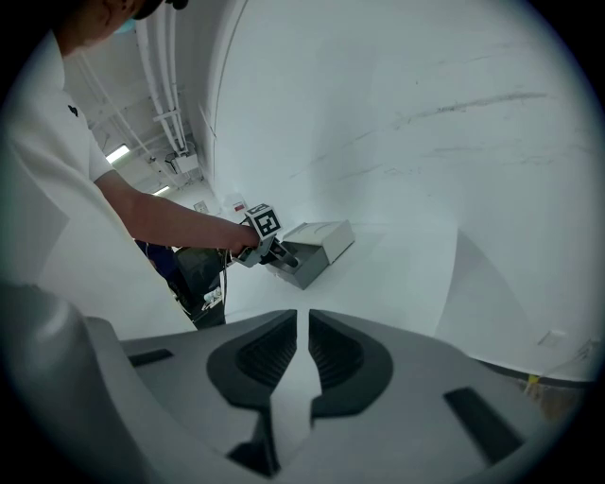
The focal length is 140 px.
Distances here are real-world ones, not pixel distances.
point (242, 197)–point (370, 275) distance: 171.3 cm
point (370, 275) distance from viewpoint: 28.4 cm
est. distance point (416, 179) to point (212, 320): 125.0 cm
depth at point (242, 197): 162.0 cm
range to point (416, 179): 30.4 cm
point (420, 175) z-depth: 29.1 cm
point (390, 310) distance from point (262, 291): 32.6 cm
point (390, 310) camera range: 19.6 cm
